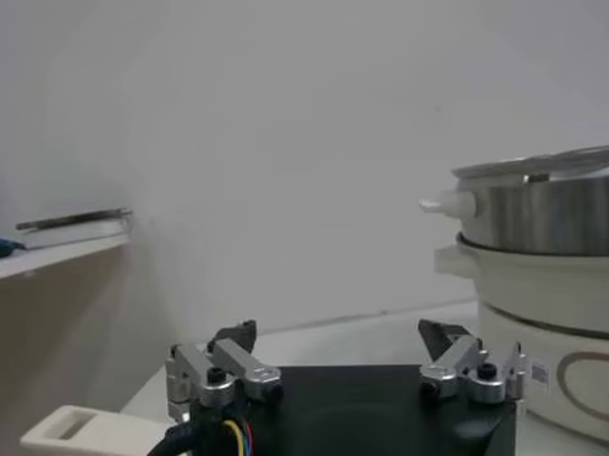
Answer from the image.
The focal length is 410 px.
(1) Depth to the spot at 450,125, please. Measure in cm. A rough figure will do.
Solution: roughly 64 centimeters
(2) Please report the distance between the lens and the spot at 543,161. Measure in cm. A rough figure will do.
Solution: roughly 29 centimeters
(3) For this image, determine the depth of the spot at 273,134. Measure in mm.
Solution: roughly 667 millimeters
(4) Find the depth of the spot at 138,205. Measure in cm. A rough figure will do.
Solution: roughly 70 centimeters
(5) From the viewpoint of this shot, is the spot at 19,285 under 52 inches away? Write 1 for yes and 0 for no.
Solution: 1
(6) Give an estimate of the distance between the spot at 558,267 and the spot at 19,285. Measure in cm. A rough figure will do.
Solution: roughly 82 centimeters
